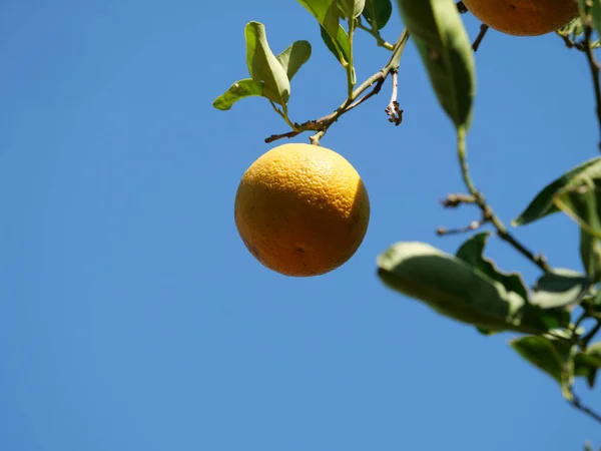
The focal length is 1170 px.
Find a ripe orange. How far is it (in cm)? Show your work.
Pixel: (302, 209)
Edges: (241, 179), (362, 241)
Size in pixels = sqrt((362 - 241)^2 + (241 - 179)^2) = 136 px
Real size ≈ 7.6 cm
Distance = focal length * real size / size in pixels = 1170 * 7.6 / 136 = 65.4 cm
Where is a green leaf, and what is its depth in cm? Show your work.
Pixel: (462, 290)
Edges: (378, 258), (564, 326)
Size in pixels = sqrt((564 - 378)^2 + (326 - 258)^2) = 198 px
Real size ≈ 7.9 cm
Distance = focal length * real size / size in pixels = 1170 * 7.9 / 198 = 46.7 cm
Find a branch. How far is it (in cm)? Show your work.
Pixel: (351, 99)
Edges: (265, 141), (408, 39)
Size in pixels = sqrt((408 - 265)^2 + (141 - 39)^2) = 176 px
Real size ≈ 10.6 cm
Distance = focal length * real size / size in pixels = 1170 * 10.6 / 176 = 70.5 cm
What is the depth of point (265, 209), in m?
0.651
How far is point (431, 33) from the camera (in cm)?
46.3
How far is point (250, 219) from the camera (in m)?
0.659
